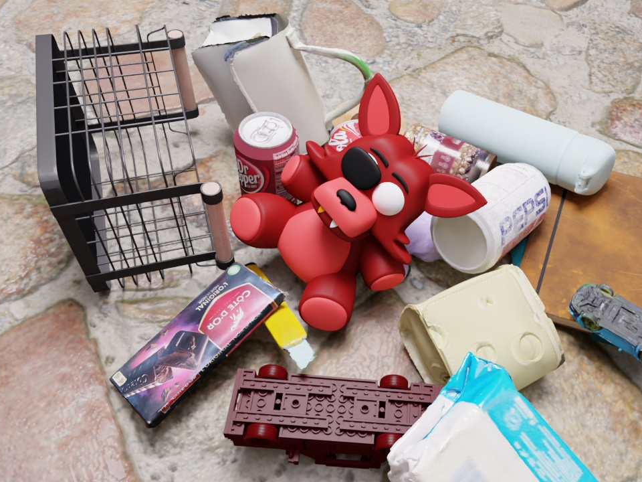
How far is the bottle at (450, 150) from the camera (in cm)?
71.9
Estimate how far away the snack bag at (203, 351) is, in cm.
54.0
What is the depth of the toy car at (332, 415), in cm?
50.9
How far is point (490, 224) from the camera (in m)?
0.60
